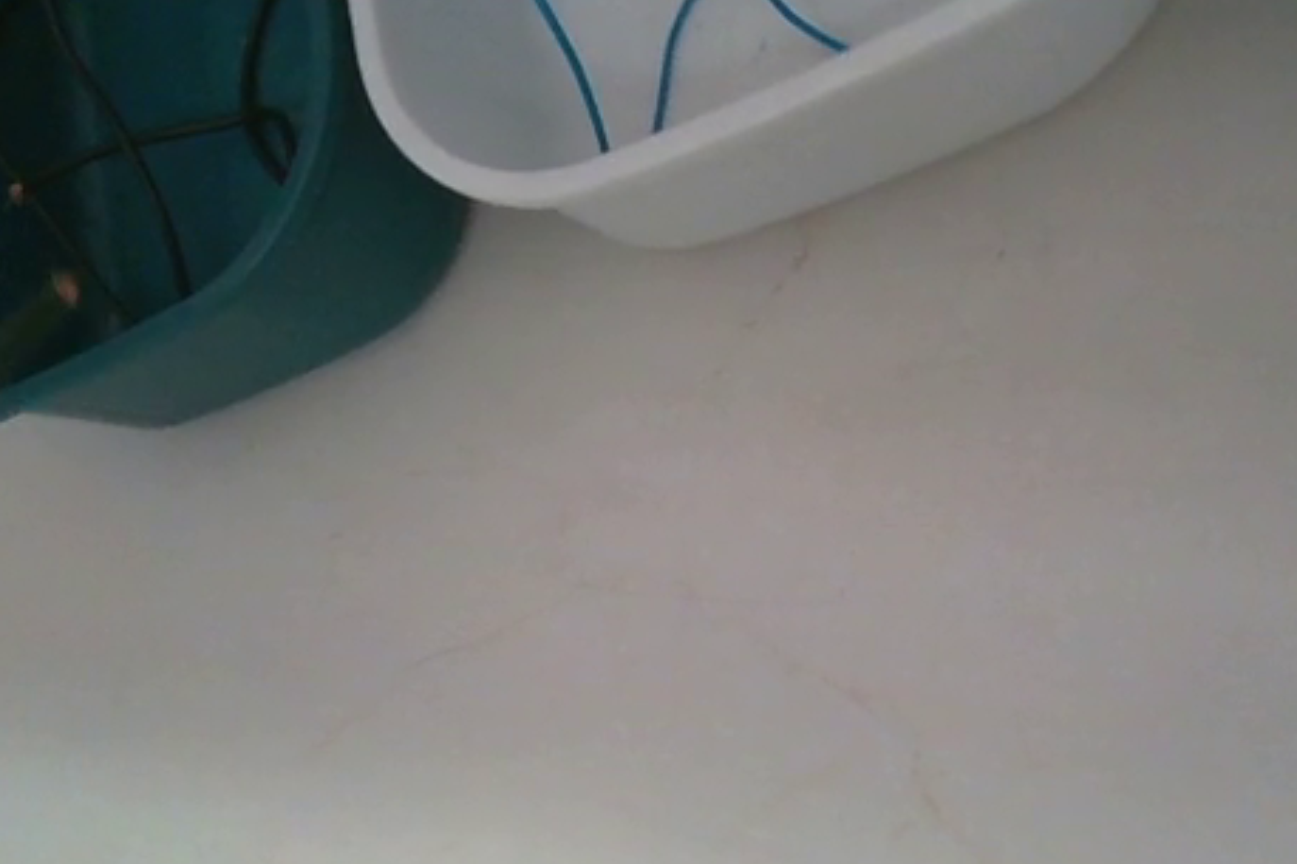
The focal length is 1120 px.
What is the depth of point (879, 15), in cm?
24.0
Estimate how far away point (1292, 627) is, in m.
0.199
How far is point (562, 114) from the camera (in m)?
0.266
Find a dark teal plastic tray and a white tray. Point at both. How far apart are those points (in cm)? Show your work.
Dark teal plastic tray: pixel (307, 264), depth ~ 24.0 cm
White tray: pixel (981, 4), depth ~ 16.7 cm
Difference in the image plane ~ 12.8 cm
Depth difference = 24.0 - 16.7 = 7.3 cm
Straight-line distance = sqrt(difference in the image plane**2 + depth difference**2) = sqrt(12.8**2 + 7.3**2) = 14.7 cm
